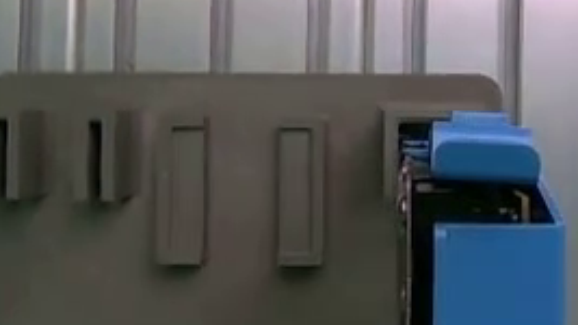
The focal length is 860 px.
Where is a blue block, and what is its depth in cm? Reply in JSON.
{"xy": [501, 271], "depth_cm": 12.7}
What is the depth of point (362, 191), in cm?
34.3
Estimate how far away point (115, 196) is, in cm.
32.1
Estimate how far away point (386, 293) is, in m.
0.342
